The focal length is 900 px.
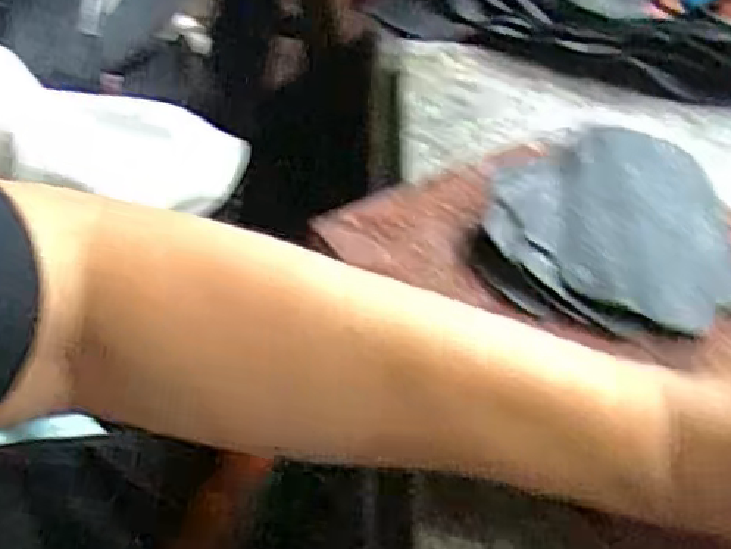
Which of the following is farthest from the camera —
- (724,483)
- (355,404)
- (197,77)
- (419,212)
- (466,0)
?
(197,77)

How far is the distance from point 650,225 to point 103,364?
0.784 feet

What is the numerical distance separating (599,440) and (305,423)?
0.098m

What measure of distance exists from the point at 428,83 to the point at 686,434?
0.986 ft

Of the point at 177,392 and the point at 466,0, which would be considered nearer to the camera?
the point at 177,392

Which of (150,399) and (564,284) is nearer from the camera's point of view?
(150,399)

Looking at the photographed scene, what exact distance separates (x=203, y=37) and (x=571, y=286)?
0.731 meters

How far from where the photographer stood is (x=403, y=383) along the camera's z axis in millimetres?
296

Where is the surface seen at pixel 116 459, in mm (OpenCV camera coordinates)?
(-149, 111, 537)

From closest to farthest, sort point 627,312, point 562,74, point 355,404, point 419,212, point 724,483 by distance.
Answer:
point 724,483
point 355,404
point 627,312
point 419,212
point 562,74

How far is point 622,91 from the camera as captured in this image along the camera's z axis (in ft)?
1.717

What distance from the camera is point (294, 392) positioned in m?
0.306

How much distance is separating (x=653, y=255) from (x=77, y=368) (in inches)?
9.43

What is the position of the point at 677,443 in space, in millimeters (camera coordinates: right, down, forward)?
(95, 51, 277)

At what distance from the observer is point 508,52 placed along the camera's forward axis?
0.539m

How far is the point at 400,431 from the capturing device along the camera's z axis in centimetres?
30.4

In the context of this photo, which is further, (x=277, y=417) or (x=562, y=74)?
(x=562, y=74)

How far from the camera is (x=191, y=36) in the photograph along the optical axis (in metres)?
0.969

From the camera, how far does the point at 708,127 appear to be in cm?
50.4

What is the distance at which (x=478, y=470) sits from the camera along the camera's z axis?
30.4 cm

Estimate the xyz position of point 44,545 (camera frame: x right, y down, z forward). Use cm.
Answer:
(-18.7, 15.8, 52.4)

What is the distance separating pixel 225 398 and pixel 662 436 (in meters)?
0.143

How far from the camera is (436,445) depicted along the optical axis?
0.303 m
